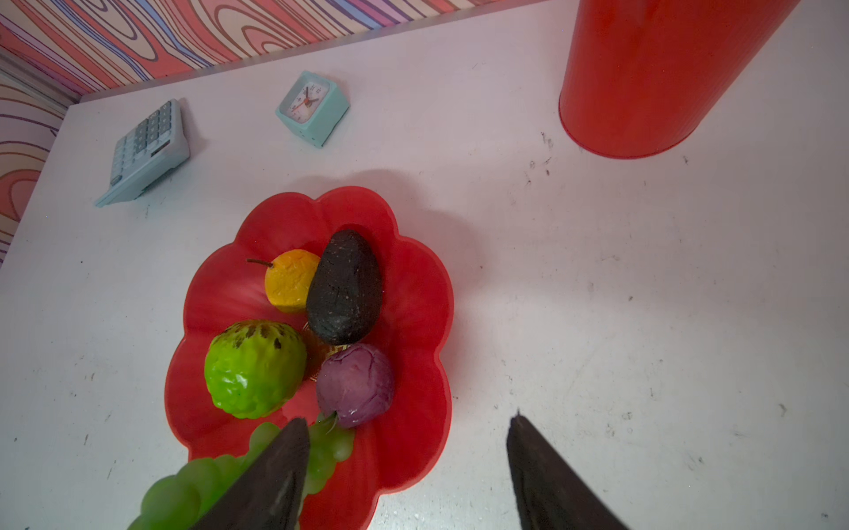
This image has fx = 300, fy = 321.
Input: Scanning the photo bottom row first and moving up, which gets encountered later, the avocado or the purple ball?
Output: the avocado
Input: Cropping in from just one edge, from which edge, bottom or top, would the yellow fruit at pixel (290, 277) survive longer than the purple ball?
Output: bottom
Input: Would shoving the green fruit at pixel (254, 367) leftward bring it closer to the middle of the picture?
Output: no
